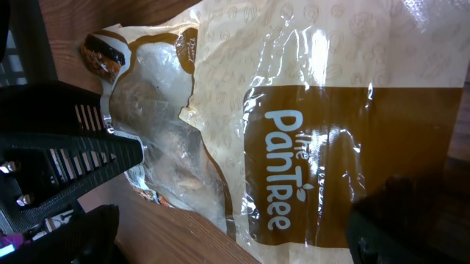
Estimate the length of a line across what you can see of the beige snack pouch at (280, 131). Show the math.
Physical span ≈ 17.0 cm
Edge pixels: (125, 131), (452, 131)
Span in the image = 452 - 125 = 327 px
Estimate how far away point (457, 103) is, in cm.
6.9
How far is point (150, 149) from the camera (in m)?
0.152
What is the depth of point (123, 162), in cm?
15.3
